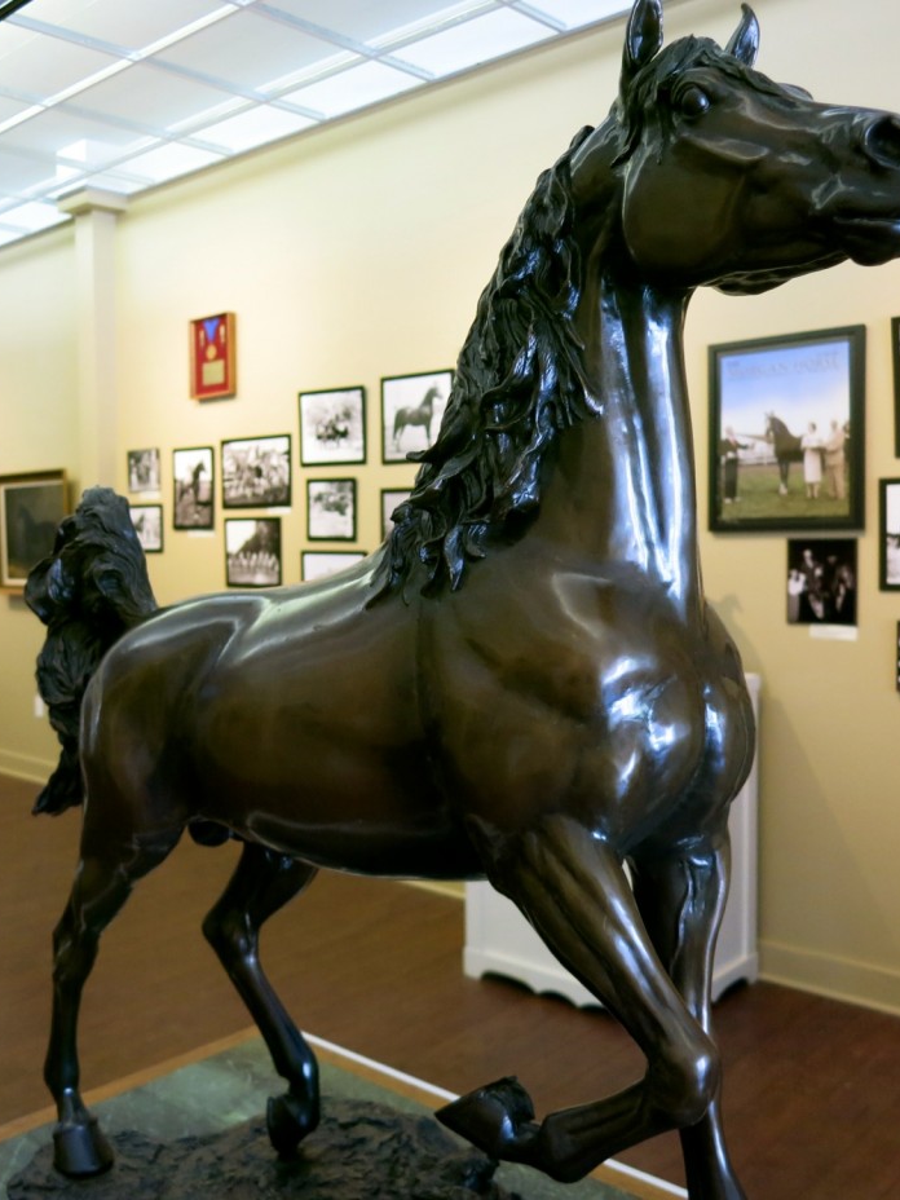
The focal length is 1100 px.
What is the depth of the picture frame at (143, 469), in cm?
607.4
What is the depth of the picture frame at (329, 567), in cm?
509.4
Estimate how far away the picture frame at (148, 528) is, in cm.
603.1
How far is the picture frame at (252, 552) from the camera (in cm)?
544.1
